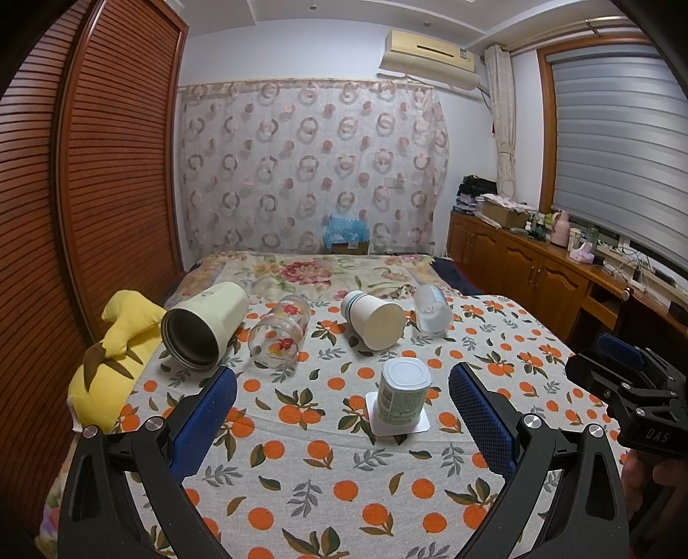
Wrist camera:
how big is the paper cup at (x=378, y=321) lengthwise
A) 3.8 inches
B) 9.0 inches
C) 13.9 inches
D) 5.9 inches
A
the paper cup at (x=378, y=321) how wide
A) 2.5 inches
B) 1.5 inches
A
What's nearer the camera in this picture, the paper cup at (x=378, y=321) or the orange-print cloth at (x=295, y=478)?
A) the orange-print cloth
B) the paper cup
A
